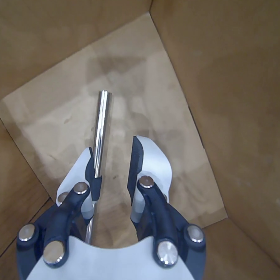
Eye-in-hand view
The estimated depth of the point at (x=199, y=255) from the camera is 2.5 in.
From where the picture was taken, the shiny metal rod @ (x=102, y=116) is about 6.9 in away.
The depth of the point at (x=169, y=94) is 7.5 in.
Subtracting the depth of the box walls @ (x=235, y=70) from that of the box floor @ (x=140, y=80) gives 3.2 in.
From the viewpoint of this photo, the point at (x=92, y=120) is 7.3 in away.
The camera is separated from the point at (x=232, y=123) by 5.1 in.
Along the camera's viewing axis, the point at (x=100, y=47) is 6.8 in out.
